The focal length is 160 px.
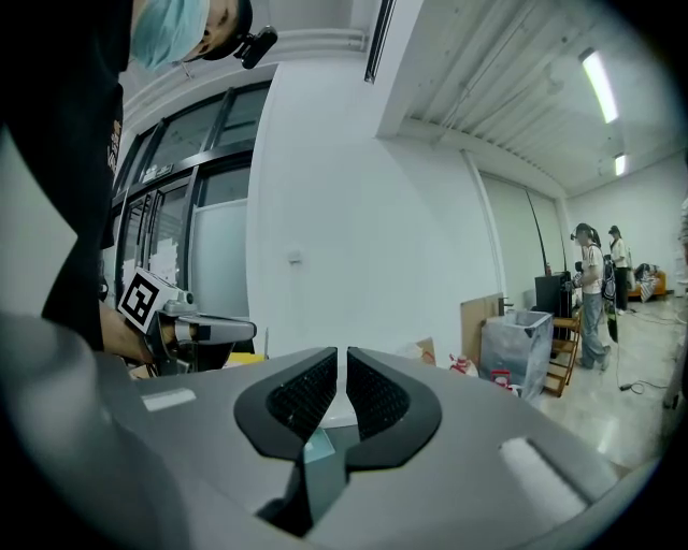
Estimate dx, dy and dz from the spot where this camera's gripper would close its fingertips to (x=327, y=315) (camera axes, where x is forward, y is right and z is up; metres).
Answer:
(1.015, -0.110, -0.269)

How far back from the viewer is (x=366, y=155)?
1284mm

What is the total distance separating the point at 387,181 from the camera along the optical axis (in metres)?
1.27

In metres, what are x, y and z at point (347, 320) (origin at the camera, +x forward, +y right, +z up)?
(1.131, 0.027, -0.363)

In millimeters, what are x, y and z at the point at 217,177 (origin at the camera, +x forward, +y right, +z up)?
(1470, -1477, 1078)

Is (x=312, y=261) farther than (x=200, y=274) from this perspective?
No

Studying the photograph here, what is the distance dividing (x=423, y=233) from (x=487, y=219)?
2.980 ft

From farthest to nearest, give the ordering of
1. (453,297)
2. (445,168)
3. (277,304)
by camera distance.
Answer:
(445,168) → (453,297) → (277,304)

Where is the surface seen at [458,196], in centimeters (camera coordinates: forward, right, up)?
(135.4, 114.7, 74.0)

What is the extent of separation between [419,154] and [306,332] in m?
1.93

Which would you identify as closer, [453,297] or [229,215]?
[453,297]

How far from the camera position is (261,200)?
3.794ft

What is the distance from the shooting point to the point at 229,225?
141.1 centimetres

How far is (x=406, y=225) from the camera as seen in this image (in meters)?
1.25

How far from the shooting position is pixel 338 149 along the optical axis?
4.144ft

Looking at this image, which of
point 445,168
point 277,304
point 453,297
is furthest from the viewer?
point 445,168

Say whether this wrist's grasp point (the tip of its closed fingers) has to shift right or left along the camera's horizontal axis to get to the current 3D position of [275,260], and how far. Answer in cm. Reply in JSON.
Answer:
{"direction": "left", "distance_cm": 48.6}

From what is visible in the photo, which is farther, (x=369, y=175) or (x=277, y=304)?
(x=369, y=175)

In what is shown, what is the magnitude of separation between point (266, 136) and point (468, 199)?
83.13 inches

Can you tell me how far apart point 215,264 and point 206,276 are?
157 millimetres

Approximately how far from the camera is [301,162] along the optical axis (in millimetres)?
1218

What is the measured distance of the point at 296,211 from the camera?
1174 mm

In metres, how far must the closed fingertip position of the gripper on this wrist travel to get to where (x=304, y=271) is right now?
1.07

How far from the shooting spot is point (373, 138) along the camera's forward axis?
4.317 ft

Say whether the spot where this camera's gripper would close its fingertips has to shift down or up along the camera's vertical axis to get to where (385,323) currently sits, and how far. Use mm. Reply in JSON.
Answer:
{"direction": "down", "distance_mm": 348}

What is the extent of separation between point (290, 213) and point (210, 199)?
1188mm

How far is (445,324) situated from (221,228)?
2.28 meters
